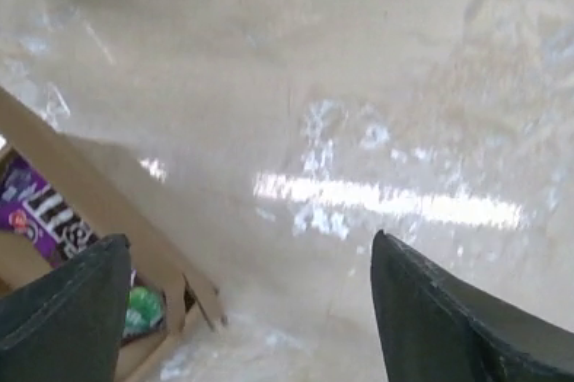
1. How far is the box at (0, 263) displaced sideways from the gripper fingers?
left 0.140 m
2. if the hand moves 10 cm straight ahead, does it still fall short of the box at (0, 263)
no
